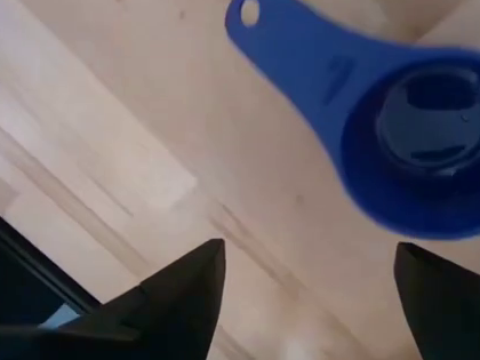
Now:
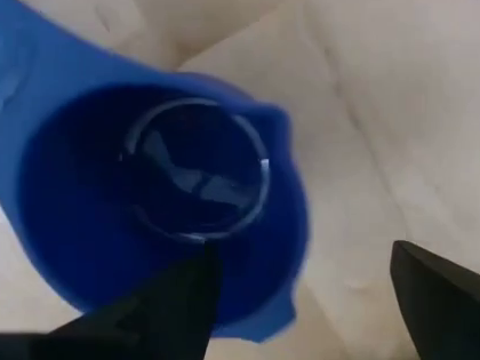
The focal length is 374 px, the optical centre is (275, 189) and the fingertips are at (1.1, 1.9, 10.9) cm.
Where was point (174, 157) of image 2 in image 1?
[419, 110]
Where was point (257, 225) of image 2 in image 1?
out of view
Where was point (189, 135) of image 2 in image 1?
[430, 91]
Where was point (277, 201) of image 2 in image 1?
out of view
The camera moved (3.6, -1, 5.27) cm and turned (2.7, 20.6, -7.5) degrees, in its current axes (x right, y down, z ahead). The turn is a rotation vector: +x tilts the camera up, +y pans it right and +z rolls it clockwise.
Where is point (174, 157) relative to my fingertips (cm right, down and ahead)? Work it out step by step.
Match in image 1: (419, 110)
Lens distortion: small
Corrected for the turn = (419, 110) rotated by (-2.7, -20.6, 7.5) degrees = (285, 143)
Disparity in x = 285 − 174 = 111 px
Pixels from centre = 285 − 275 = 10 px
Depth = (focal length × move right − pixels from centre × move ahead) ÷ disparity = (374 × 3.6 − 10 × 5.27) ÷ 111 = (1346.4 − 52.7) ÷ 111 = 1293.7 ÷ 111 = 11.7 cm
Right of the camera = (x − centre x) × depth ÷ focal length = (174 − 275) × 11.7 ÷ 374 = -3.2 cm
Down from the camera = (y − centre y) × depth ÷ focal length = (157 − 189) × 11.7 ÷ 374 = -1.0 cm
From the fingertips = (right, down, depth) − fingertips = (-3.2, -1.0, 11.7) − (1.1, 1.9, 10.9) = (-4.3, -2.9, 0.8) cm
Would closing now pinch that exact spot? no
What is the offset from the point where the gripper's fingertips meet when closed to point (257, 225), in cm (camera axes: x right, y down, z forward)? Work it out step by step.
Match in image 1: out of view, so can't triangulate
Estimated depth ≈ 12.0 cm
Right of the camera = (x − centre x) × depth ÷ focal length = (257 − 275) × 12.0 ÷ 374 = -0.6 cm
Down from the camera = (y − centre y) × depth ÷ focal length = (225 − 189) × 12.0 ÷ 374 = 1.2 cm
From the fingertips = (right, down, depth) − fingertips = (-0.6, 1.2, 12.0) − (1.1, 1.9, 10.9) = (-1.7, -0.7, 1.1) cm
Would closing now pinch that exact spot? maybe
